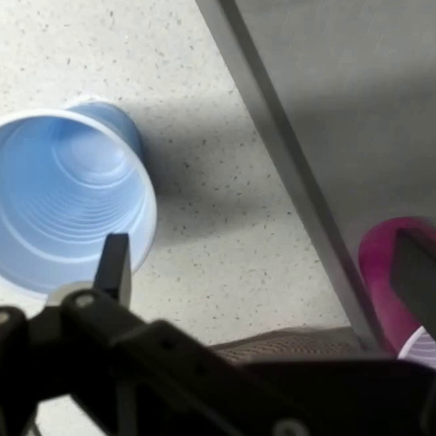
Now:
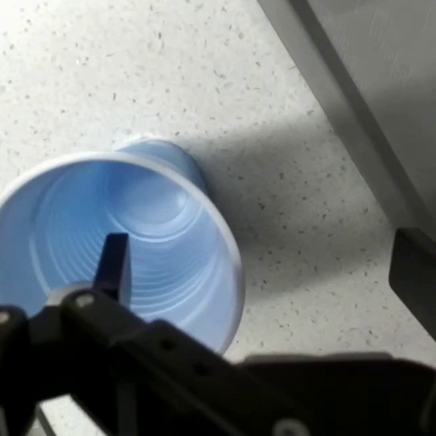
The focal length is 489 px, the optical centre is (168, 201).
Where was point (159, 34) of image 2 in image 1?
[110, 12]
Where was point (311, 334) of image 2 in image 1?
[218, 273]
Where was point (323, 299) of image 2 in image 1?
[229, 245]
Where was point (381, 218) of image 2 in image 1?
[280, 183]
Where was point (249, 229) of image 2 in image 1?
[174, 184]
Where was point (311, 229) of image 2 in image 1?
[224, 187]
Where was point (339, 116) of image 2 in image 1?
[253, 101]
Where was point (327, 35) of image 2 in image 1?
[248, 30]
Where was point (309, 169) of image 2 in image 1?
[226, 138]
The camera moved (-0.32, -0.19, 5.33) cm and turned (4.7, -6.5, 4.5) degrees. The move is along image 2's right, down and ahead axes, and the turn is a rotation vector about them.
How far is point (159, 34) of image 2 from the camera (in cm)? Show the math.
Match in image 1: (110, 12)
Lens distortion: small
Corrected for the turn = (110, 12) rotated by (-4.7, 6.5, -4.5) degrees = (154, 61)
Shift in y = 61 - 34 = 27 px
Pixels from centre = 61 - 201 = -140 px
Depth = (focal length × move down - pixels from centre × move ahead) / shift = (489 × (-0.19) - (-140) × 5.33) / 27 = (-92.91 - (-746.2)) / 27 = 653.29 / 27 = 24.2 cm
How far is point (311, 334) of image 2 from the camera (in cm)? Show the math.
Match in image 1: (218, 273)
Lens distortion: small
Corrected for the turn = (218, 273) rotated by (-4.7, 6.5, -4.5) degrees = (284, 310)
Shift in x = 284 - 311 = -27 px
Pixels from centre = 284 - 168 = 116 px
Depth = (focal length × move right - pixels from centre × move ahead) / shift = (489 × (-0.32) - 116 × 5.33) / (-27) = (-156.48 - 618.28) / (-27) = -774.76 / (-27) = 28.7 cm
